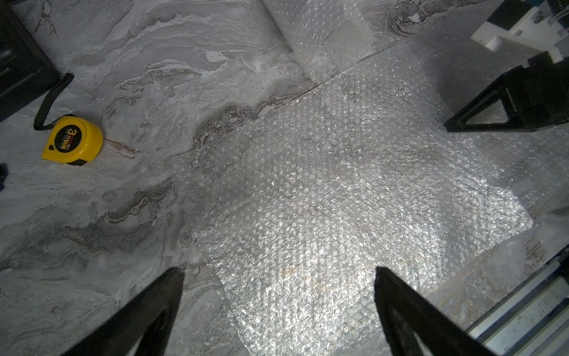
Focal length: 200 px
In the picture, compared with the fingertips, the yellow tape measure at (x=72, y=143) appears higher.
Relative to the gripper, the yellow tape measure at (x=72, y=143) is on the left.
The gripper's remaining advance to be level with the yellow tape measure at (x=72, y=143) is 17.9 centimeters.
